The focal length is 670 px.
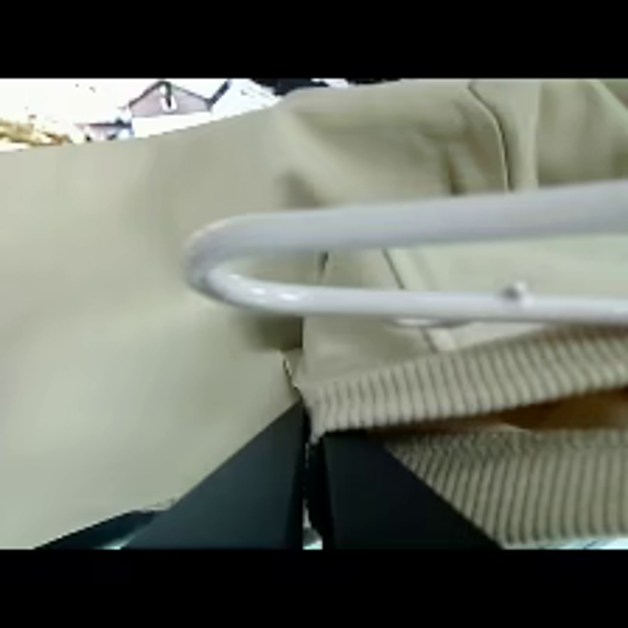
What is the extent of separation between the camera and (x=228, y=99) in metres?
0.276

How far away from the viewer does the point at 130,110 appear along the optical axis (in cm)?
26.4
